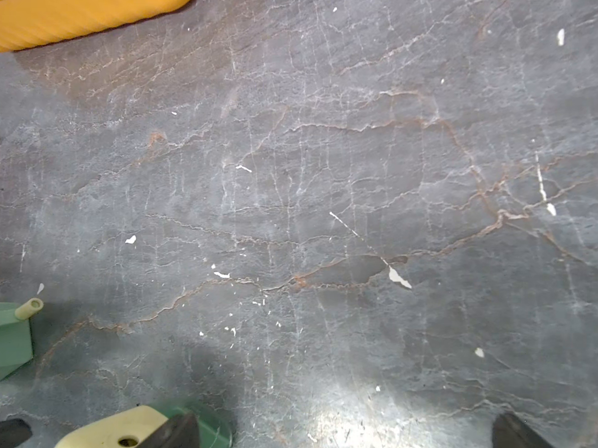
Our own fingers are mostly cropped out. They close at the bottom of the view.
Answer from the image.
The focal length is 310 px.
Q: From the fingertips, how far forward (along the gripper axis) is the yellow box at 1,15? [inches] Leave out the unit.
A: 10.7
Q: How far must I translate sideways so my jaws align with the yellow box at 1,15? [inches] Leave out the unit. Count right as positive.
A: -12.3
